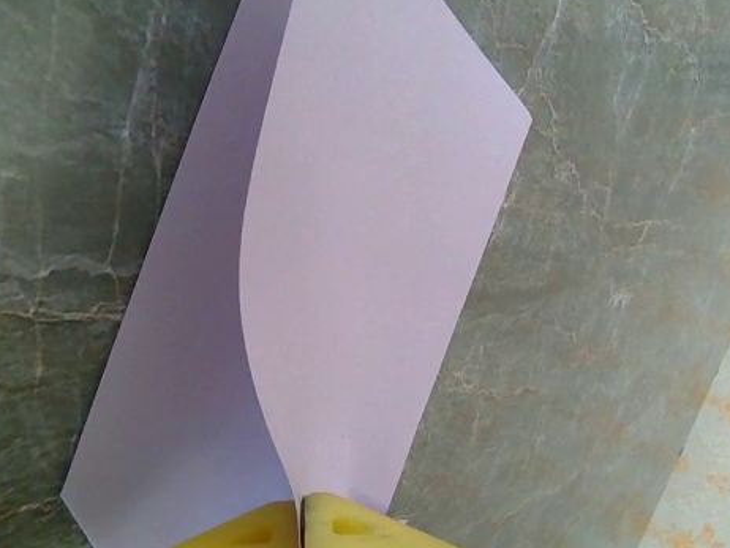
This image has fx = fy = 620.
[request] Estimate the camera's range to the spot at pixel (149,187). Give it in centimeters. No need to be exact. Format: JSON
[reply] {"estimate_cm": 8}
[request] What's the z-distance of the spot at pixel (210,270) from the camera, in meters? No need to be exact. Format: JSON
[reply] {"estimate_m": 0.10}
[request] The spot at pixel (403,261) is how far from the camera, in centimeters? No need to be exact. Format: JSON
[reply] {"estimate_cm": 14}
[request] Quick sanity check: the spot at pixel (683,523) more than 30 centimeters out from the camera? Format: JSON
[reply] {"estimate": true}
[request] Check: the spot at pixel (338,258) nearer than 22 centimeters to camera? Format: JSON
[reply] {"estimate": true}
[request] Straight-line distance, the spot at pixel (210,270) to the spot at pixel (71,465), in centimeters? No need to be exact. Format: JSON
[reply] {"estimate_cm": 4}
